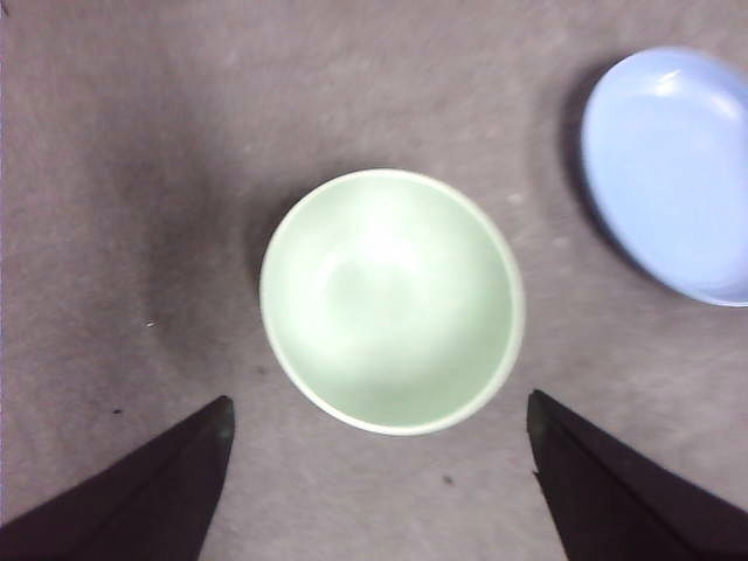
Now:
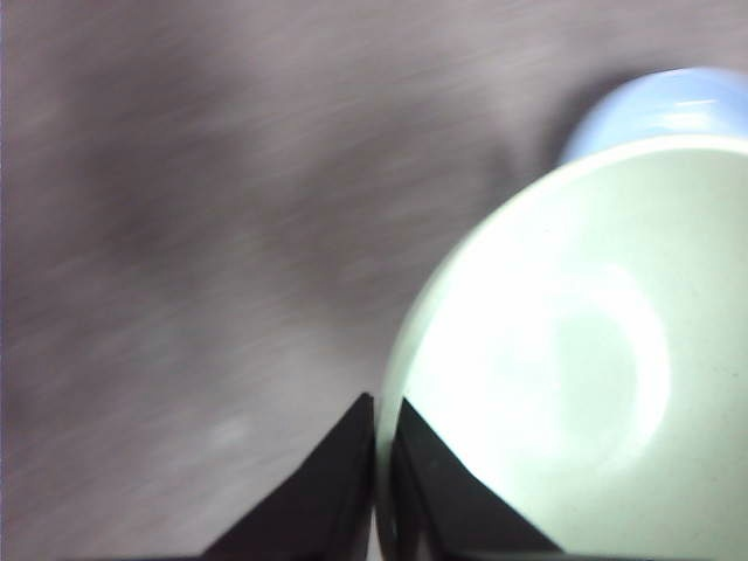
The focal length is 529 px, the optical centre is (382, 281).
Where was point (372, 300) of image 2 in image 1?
hidden
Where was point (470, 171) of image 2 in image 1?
[519, 112]
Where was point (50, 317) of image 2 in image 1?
[241, 181]
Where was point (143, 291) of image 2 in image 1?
[298, 171]
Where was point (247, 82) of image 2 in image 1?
[366, 44]
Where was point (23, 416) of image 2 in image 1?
[223, 241]
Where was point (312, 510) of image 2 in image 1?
on the gripper
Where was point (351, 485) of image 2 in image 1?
on the gripper
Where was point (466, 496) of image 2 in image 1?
on the gripper
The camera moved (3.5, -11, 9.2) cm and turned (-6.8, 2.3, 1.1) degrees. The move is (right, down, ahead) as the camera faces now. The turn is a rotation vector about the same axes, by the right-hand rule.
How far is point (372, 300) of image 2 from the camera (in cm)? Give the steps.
Match in image 1: hidden, so can't triangulate
Depth ≈ 25.4 cm
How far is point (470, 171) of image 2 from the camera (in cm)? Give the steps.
Match in image 1: (519, 112)
Lens distortion: small
Without the rotation = (519, 112) rotated by (6.8, -2.3, -1.1) degrees = (498, 39)
Parallax in y = 39 - 171 = -132 px
Pixels from centre = 39 - 281 = -242 px
Depth = (focal length * move down - pixels from centre * move ahead) / parallax = (529 * (-11) - (-242) * 9.2) / (-132) = (-5819 - (-2226.4)) / (-132) = -3592.6 / (-132) = 27.2 cm
